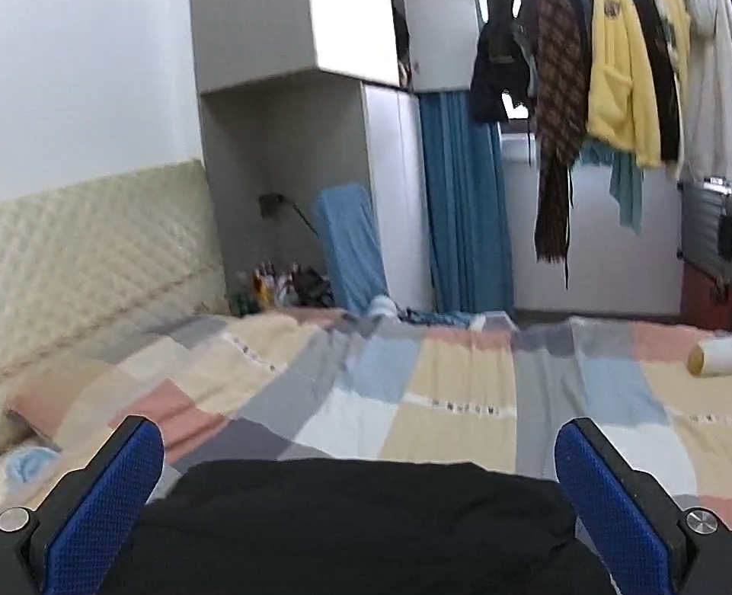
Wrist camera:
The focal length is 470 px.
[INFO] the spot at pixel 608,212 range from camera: 2157mm
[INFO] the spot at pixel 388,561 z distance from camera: 365mm
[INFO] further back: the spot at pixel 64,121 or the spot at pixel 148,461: The spot at pixel 64,121
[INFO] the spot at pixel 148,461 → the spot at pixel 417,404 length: 823mm
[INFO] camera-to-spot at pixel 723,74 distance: 1021mm
